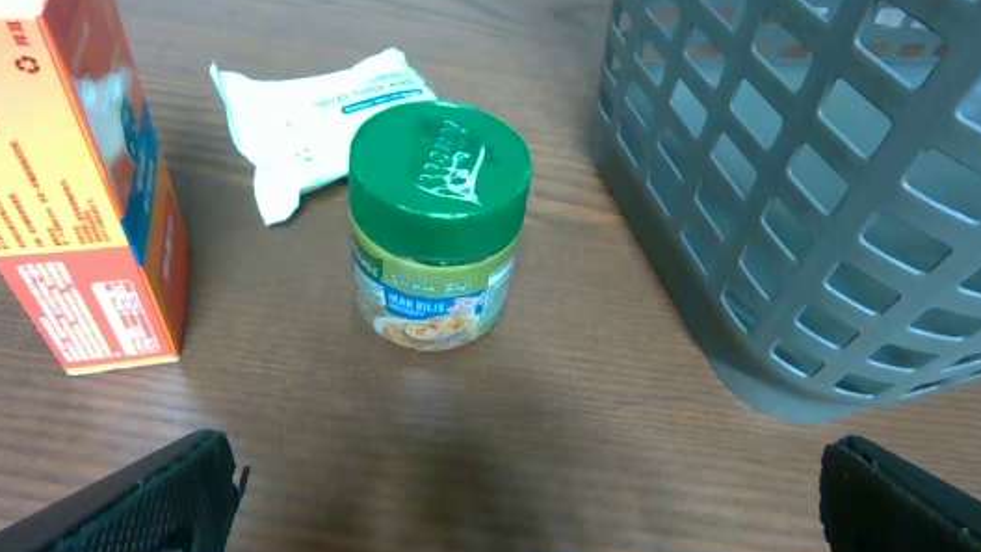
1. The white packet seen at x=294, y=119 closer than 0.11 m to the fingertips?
no
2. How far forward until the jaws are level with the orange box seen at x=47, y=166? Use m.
0.084
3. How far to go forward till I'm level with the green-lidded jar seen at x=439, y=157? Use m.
0.137
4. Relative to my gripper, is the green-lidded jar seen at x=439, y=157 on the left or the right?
left
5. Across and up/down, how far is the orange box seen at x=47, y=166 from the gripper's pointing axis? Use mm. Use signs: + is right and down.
[-129, -23]
